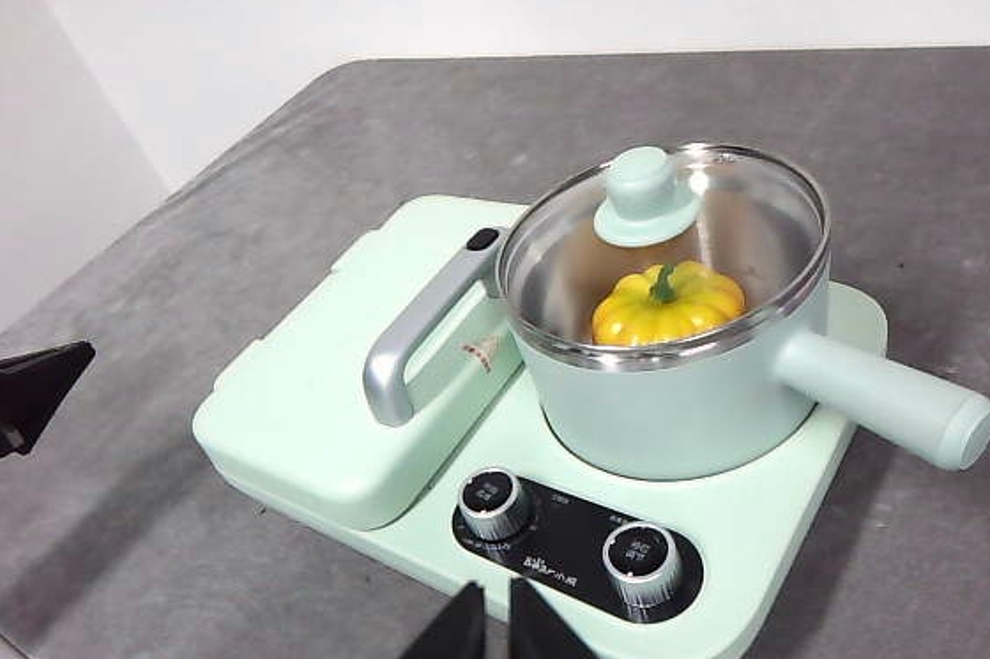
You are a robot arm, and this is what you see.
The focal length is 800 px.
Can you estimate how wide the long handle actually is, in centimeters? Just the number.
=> 2.9
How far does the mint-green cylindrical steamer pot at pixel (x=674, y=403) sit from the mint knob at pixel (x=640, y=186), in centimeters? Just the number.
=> 9.6
